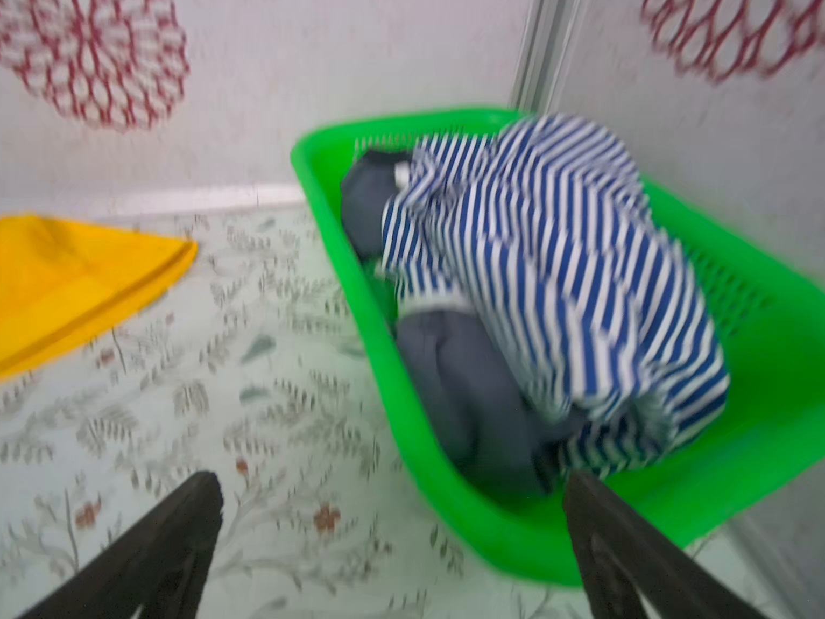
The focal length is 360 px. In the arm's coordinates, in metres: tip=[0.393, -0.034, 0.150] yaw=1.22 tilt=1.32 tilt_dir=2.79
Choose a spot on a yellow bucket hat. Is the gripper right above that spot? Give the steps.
Yellow bucket hat: at (5, 297)
Going straight down, the gripper lands at: (394, 614)
Gap right in the picture ≈ -0.329 m
Gap up in the picture ≈ 0.183 m
Picture right, in the arm's axes = (cos(yaw), sin(yaw)) = (cos(1.22), sin(1.22)) = (0.344, 0.939)
Picture up, in the arm's axes = (-sin(yaw), cos(yaw)) = (-0.939, 0.344)
Move = gap right × picture right + gap up × picture up = -0.329 × (0.344, 0.939) + 0.183 × (-0.939, 0.344) = (-0.285, -0.246) m
Target = tip + move = (0.393, -0.034) + (-0.285, -0.246) = (0.108, -0.280) m
Distance to move = √((-0.285)² + (-0.246)²) = 0.376 m
Lined up (within 0.02 m)? 0.376 ≥ 0.02, so no
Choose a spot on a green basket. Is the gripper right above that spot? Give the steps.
Green basket: at (812, 391)
Going straight down, the gripper lands at: (394, 614)
Gap right in the picture ≈ 0.223 m
Gap up in the picture ≈ 0.076 m
Picture right, in the arm's axes = (cos(yaw), sin(yaw)) = (cos(1.22), sin(1.22)) = (0.344, 0.939)
Picture up, in the arm's axes = (-sin(yaw), cos(yaw)) = (-0.939, 0.344)
Move = gap right × picture right + gap up × picture up = 0.223 × (0.344, 0.939) + 0.076 × (-0.939, 0.344) = (0.005, 0.236) m
Target = tip + move = (0.393, -0.034) + (0.005, 0.236) = (0.398, 0.202) m
Distance to move = √(0.005² + 0.236²) = 0.236 m
Lined up (within 0.02 m)? 0.236 ≥ 0.02, so no
